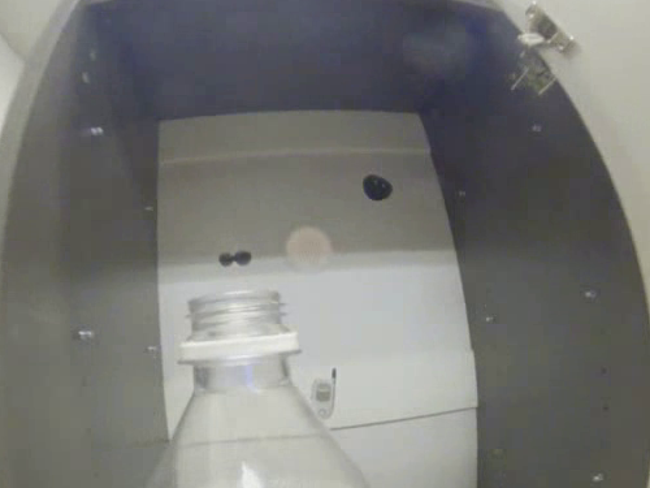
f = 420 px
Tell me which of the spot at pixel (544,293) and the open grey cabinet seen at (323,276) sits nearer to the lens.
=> spot at pixel (544,293)
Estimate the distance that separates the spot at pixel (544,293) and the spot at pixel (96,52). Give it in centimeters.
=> 47.2
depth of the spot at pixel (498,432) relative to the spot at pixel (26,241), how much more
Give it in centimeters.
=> 23.7
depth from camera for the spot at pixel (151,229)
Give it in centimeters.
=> 45.5
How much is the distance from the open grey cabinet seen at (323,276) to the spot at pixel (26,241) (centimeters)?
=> 35.4
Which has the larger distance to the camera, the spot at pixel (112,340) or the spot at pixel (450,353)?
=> spot at pixel (450,353)
